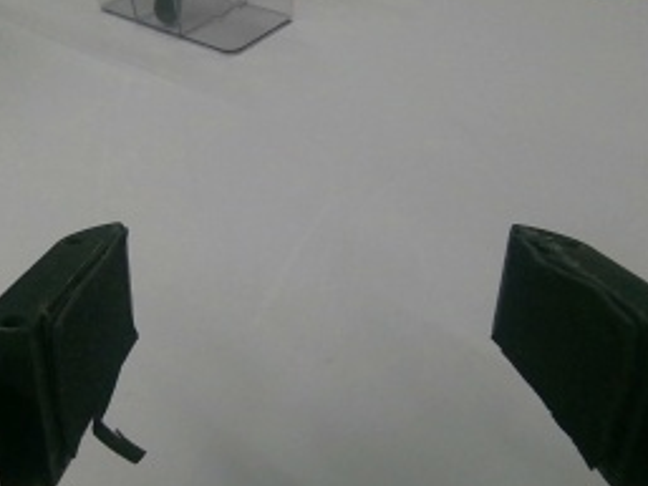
1. quick q: the spot at pixel 152,482 under 200 millimetres from the cam?
(a) No
(b) Yes
b
2. Work out how far the spot at pixel 505,182 is from the camera's viewpoint.
(a) 230 millimetres
(b) 133 millimetres
(c) 77 millimetres
a
3. Calculate the distance from the spot at pixel 18,300 to the spot at pixel 505,182.
(a) 199 millimetres
(b) 142 millimetres
a
4. Along the viewing direction, how far away is the spot at pixel 18,300?
(a) 69 millimetres
(b) 111 millimetres
a
5. How far does the spot at pixel 437,401 lie from the point of view of this shot?
(a) 162 millimetres
(b) 112 millimetres
a
6. What's the range from the camera to the spot at pixel 608,321?
(a) 35 millimetres
(b) 76 millimetres
b
